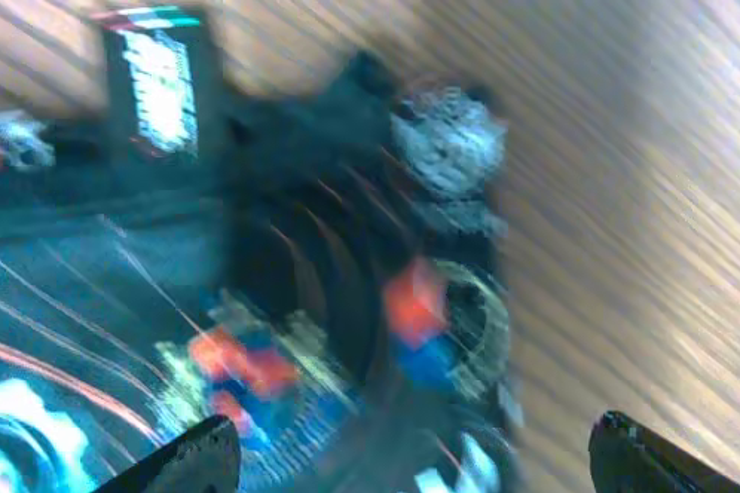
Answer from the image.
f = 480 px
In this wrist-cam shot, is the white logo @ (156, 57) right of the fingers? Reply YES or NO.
NO
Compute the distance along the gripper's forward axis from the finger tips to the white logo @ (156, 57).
Roughly 76 mm.
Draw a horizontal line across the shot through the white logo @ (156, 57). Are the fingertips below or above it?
Below.
